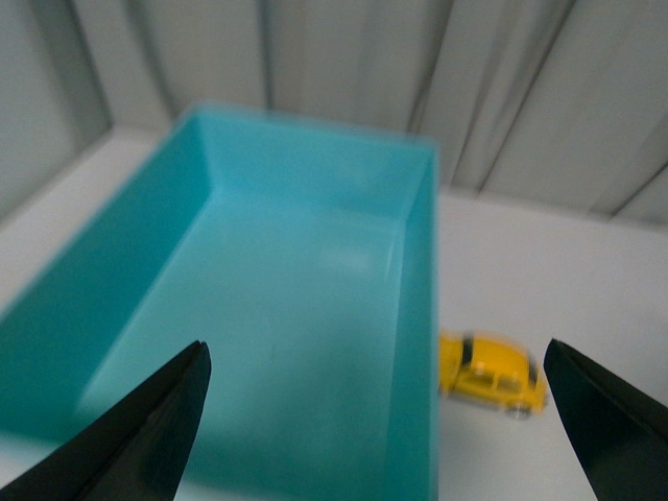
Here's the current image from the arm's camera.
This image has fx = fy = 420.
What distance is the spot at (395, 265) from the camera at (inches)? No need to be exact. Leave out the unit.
16
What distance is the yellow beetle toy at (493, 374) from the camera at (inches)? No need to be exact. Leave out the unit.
12
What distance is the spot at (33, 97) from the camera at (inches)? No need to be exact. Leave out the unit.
16
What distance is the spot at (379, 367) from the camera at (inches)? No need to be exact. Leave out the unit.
13
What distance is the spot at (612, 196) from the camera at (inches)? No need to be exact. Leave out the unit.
19
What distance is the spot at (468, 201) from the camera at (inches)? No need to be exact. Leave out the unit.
20
